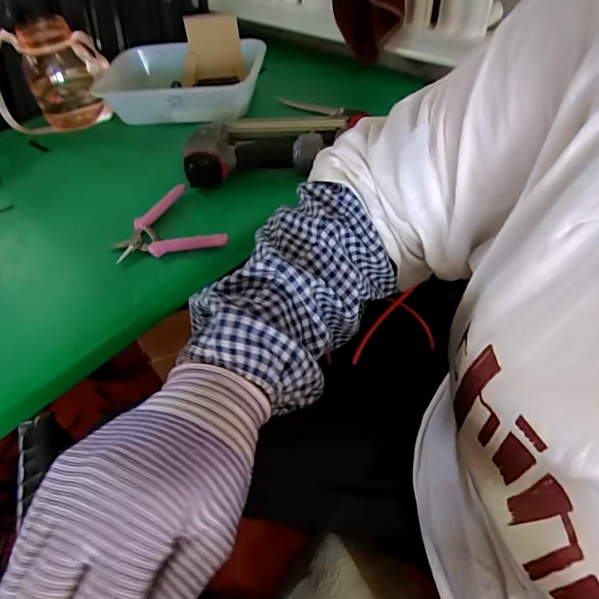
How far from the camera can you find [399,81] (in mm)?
787

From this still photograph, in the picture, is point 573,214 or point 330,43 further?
point 330,43

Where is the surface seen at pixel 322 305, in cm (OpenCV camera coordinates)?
(1.6, 0.4, 28.7)

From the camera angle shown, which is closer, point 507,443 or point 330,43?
point 507,443

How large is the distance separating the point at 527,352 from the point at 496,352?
21 mm

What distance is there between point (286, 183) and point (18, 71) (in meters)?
0.548

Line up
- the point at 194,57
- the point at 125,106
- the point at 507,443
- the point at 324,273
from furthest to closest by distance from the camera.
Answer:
1. the point at 194,57
2. the point at 125,106
3. the point at 324,273
4. the point at 507,443

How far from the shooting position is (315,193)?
12.56 inches

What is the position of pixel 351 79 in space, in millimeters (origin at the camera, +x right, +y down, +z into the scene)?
(99, -418, 813)

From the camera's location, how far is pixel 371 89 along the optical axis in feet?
2.671

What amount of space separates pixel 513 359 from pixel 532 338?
0.016 metres

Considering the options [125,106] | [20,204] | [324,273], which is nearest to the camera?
[324,273]

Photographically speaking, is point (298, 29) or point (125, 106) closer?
point (125, 106)

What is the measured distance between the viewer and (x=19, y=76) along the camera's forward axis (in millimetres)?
747

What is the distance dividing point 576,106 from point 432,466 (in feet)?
0.892

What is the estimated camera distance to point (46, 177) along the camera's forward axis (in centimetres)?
67.3

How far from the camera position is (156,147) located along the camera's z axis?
698 millimetres

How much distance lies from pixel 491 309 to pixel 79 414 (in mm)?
927

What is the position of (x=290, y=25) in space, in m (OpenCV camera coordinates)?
(-0.017, -0.537, 0.839)

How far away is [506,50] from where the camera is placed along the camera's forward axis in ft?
0.730

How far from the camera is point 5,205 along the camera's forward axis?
0.639 m

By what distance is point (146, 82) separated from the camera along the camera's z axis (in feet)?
2.731

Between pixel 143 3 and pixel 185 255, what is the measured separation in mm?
814
